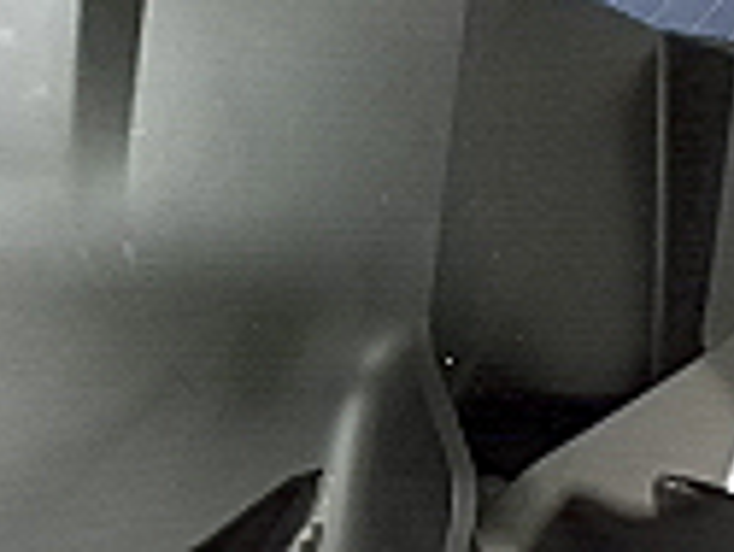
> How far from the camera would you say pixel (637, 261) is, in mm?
308 millimeters from the camera.
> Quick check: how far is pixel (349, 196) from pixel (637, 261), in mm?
Around 200 millimeters.
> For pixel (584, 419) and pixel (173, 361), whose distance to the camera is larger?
That's pixel (584, 419).
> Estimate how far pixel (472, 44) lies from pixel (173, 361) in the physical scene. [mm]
About 207 millimeters apart.
